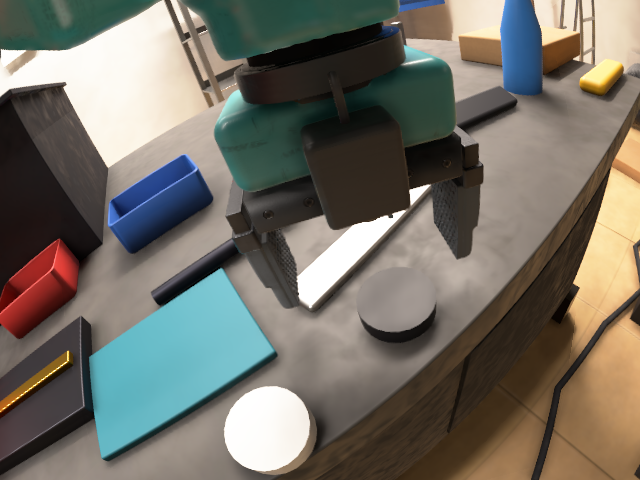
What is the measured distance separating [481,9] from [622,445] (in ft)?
12.048

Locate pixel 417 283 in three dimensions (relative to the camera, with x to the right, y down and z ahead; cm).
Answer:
(6.4, 2.8, 20.8)

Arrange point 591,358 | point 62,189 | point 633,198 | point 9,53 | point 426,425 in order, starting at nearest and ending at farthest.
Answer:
1. point 62,189
2. point 426,425
3. point 591,358
4. point 633,198
5. point 9,53

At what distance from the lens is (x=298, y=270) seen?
10.52 inches

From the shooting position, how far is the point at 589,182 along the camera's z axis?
0.251m

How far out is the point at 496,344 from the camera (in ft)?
1.338

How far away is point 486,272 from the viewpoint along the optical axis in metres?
0.213

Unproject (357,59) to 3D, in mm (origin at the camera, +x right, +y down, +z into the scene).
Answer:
(12, -57, 94)

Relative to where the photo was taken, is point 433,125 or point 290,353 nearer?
point 433,125

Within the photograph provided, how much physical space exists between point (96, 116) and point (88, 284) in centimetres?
288.4

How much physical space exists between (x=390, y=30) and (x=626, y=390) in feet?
3.809

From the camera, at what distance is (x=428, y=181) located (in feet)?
0.445

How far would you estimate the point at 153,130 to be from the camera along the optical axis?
272.5cm

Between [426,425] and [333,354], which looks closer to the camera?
[333,354]

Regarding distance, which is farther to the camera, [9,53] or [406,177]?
[9,53]

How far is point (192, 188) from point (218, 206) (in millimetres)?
39

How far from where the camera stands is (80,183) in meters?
0.433

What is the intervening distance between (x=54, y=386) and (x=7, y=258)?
0.261m

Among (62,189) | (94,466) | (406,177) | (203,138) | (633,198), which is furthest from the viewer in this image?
(633,198)

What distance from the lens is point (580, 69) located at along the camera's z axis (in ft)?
1.509

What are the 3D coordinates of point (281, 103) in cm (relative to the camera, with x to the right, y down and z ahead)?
(-1.4, -4.8, 11.0)

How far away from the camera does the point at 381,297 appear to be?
20.8 cm

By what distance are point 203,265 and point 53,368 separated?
18.0 cm
